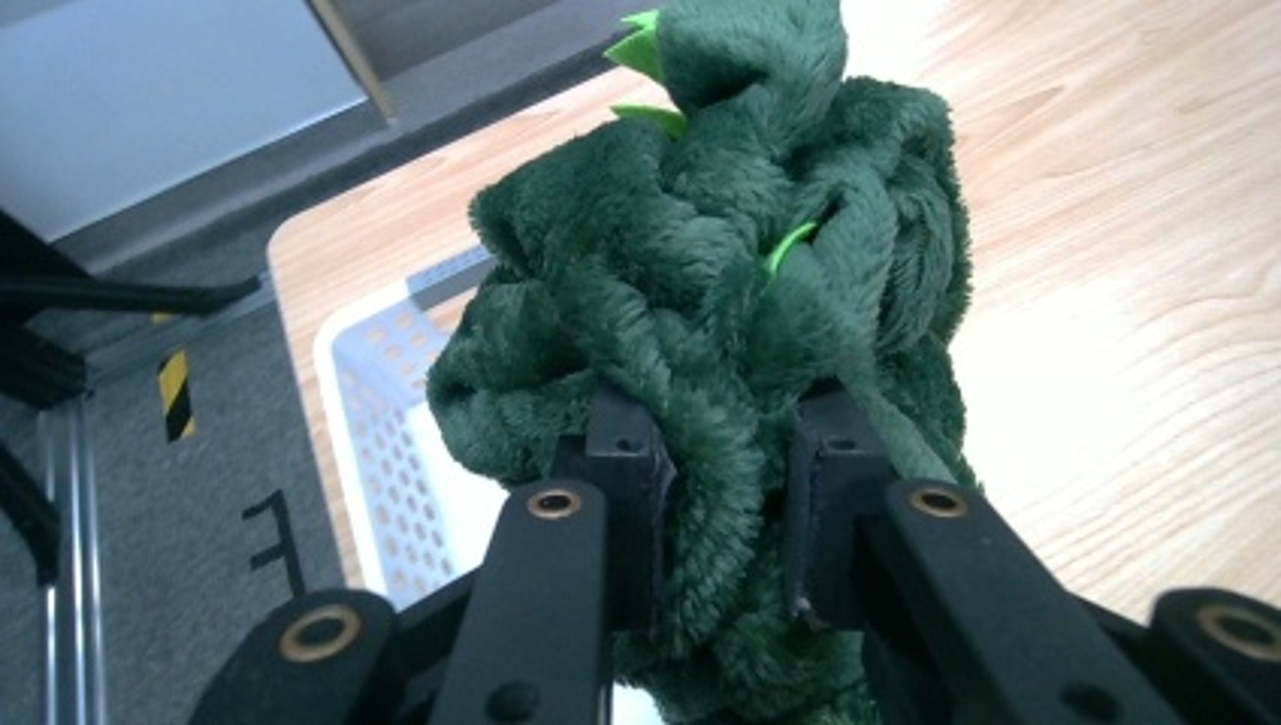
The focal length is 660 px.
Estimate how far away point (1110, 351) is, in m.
0.311
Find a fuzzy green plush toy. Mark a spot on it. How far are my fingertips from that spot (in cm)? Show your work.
Where the fingertips would meet: pixel (700, 400), depth ≈ 11.2 cm
Fuzzy green plush toy: pixel (726, 243), depth ≈ 8.2 cm
Ahead = object depth − fingertip depth = 8.2 − 11.2 = -3.0 cm
Right of the fingertips ≈ 0.0 cm
Down from the fingertips ≈ -2.2 cm
Total distance = √(ahead² + right² + down²) = √((-3.0)² + 0.0² + (-2.2)²) = 3.7 cm
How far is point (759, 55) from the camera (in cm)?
8.6
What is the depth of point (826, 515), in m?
0.078
